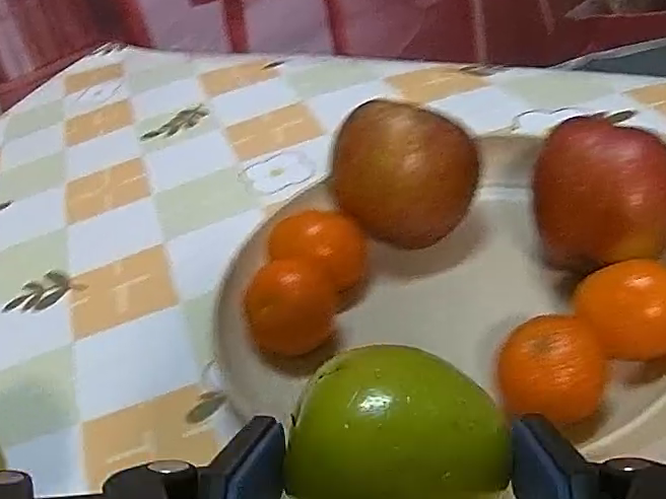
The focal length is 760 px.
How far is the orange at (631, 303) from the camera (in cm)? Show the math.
Real size ≈ 3.5 cm
Endpoints: (617, 262), (650, 359)
Size in pixels = √((650 − 617)² + (359 − 262)²) = 102 px
Distance from the camera = focal length × real size / size in pixels = 760 × 3.5 / 102 = 26.1 cm
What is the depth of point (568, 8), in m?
1.033
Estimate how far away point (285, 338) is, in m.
0.283
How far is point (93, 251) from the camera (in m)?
0.390
